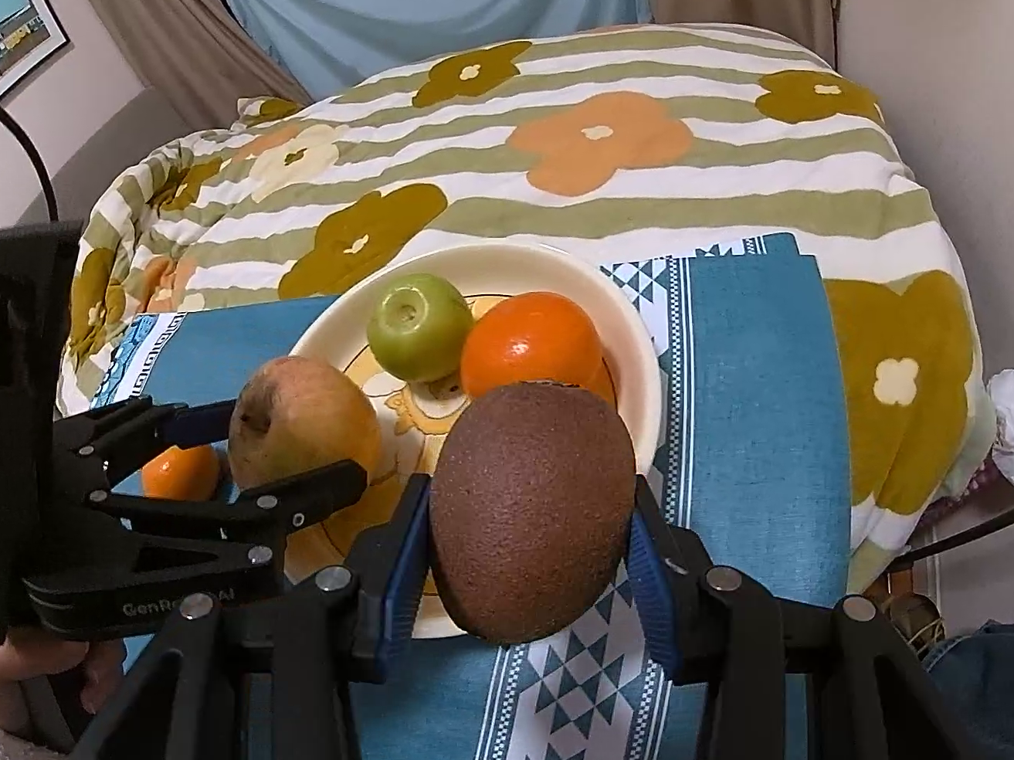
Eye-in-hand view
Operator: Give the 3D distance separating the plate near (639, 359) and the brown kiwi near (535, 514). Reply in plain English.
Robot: About 11.0 cm apart.
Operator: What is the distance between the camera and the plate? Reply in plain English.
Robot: The depth is 18.5 cm.
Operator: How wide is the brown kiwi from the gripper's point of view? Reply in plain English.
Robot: I'd estimate 4.4 cm.
